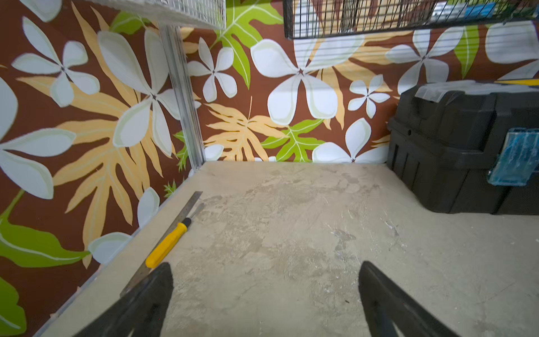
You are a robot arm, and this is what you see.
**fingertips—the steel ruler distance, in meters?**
~0.337 m

